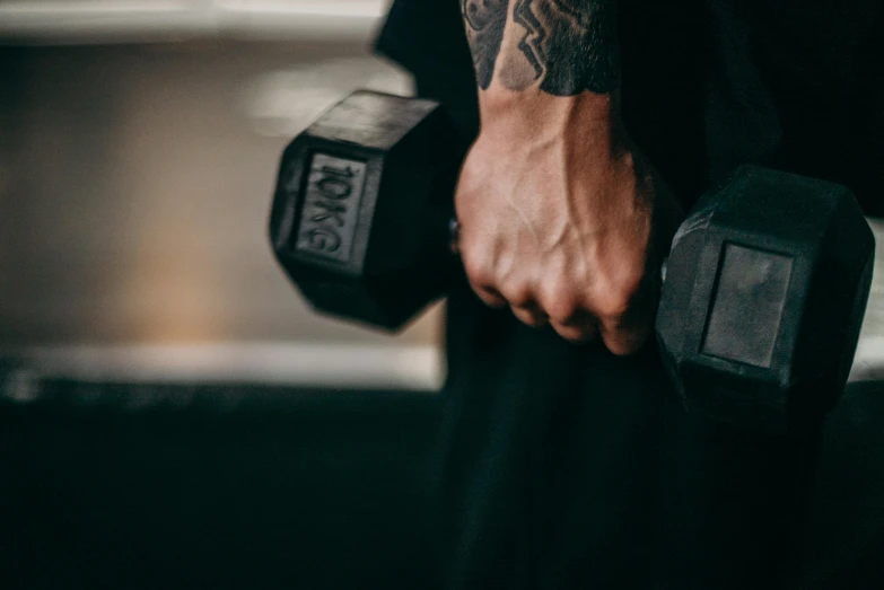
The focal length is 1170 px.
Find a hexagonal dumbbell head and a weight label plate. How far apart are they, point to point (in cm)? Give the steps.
Hexagonal dumbbell head: at (766, 298), depth: about 51.9 cm
Weight label plate: at (747, 306), depth: about 52.3 cm
Offset in the image plane: about 0.8 cm
Depth offset = 52.3 - 51.9 = 0.4 cm
Straight-line distance = sqrt(offset in the image plane^2 + depth offset^2) = sqrt(0.8^2 + 0.4^2) = 0.9 cm
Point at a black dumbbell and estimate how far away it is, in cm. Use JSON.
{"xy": [717, 267], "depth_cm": 52.7}
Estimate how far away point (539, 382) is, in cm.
63.3
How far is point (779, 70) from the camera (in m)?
0.551
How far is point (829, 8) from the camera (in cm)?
53.5
